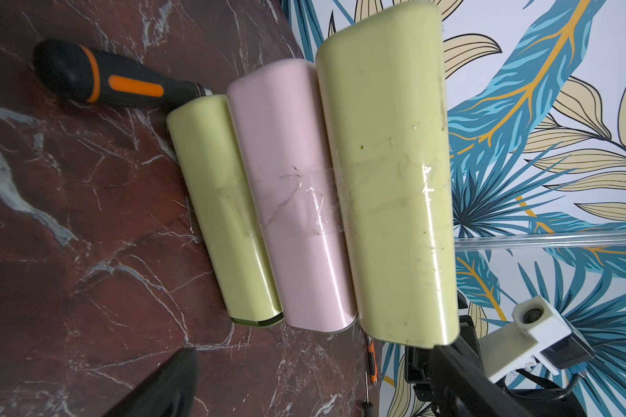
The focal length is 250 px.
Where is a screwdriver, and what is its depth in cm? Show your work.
Location: (116, 81)
Edges: (113, 105), (125, 57)
Size in pixels = √((125 − 113)² + (105 − 57)²) = 49 px
True size ≈ 3.3 cm
Depth = focal length × true size / size in pixels = 250 × 3.3 / 49 = 16.8 cm
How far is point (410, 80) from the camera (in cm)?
12.8
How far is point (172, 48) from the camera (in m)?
0.246
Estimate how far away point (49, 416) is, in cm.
15.2
